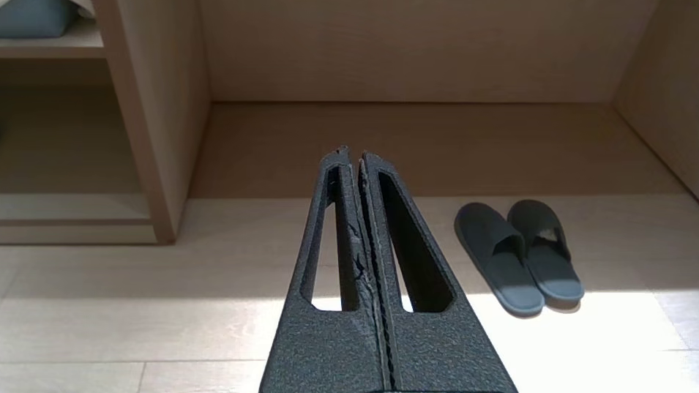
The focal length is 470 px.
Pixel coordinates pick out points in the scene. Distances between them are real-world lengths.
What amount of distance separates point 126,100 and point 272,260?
40.5 centimetres

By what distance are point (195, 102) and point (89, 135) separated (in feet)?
0.847

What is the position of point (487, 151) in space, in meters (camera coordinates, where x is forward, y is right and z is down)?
(1.228, 0.348, -0.115)

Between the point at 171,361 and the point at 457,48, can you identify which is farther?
the point at 457,48

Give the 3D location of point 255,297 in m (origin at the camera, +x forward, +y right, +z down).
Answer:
(0.872, -0.176, 0.186)

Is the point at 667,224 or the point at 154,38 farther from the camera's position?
the point at 667,224

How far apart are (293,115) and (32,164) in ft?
2.093

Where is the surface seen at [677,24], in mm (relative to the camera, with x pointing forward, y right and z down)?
(1177, 794, -419)

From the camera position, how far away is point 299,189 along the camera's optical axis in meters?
1.085

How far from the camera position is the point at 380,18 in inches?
47.19

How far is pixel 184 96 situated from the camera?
990mm

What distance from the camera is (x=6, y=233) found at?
0.881m

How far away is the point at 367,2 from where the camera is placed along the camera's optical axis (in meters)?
1.167

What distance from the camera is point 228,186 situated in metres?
1.073

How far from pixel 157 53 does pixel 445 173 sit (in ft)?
2.283

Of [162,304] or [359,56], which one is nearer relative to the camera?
[162,304]

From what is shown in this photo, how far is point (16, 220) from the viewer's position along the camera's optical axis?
86.7cm

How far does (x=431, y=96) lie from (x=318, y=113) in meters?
0.330

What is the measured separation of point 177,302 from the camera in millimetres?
848

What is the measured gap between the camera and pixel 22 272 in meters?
0.867

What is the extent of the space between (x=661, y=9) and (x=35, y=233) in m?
1.542
